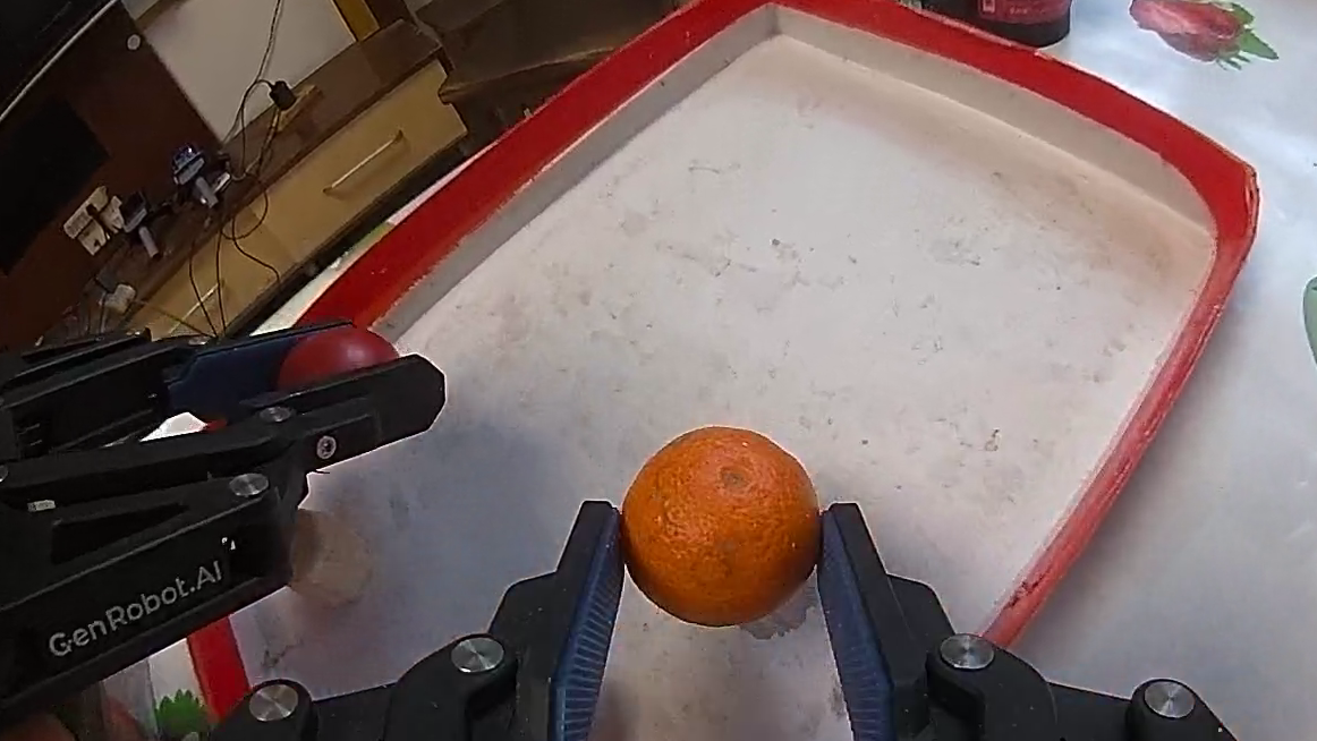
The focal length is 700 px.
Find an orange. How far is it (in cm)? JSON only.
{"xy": [721, 524], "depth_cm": 10.9}
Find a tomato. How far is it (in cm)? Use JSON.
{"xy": [330, 354], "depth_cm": 15.6}
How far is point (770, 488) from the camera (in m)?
0.113
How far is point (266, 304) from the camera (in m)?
1.482
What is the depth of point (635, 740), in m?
0.136
